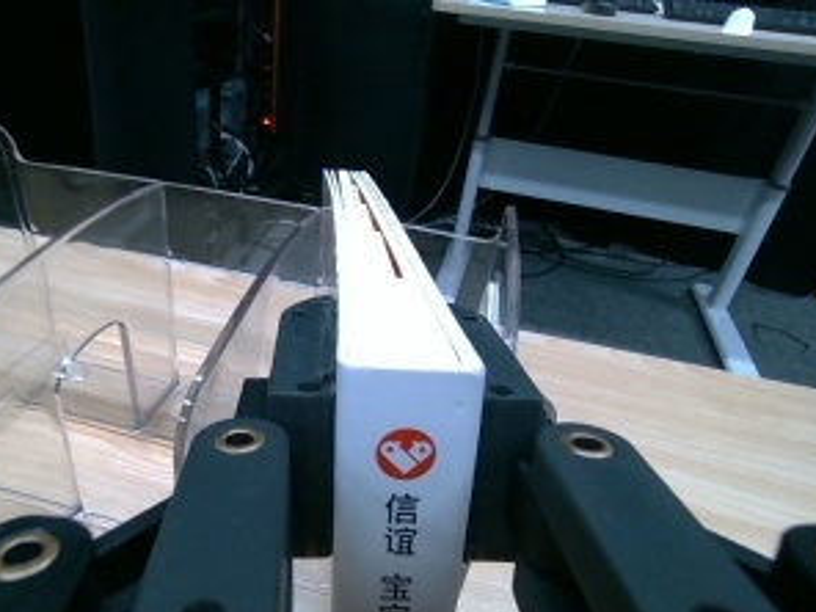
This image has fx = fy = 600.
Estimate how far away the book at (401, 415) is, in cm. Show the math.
Real size ≈ 1.8 cm
Edges: (334, 416), (478, 414)
Size in the image = √((478 − 334)² + (416 − 414)²) = 144 px
Distance from the camera = focal length × real size / size in the image = 600 × 1.8 / 144 = 7.5 cm
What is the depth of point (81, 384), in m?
0.343
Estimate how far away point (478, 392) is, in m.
0.073
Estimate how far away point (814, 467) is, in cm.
32.8
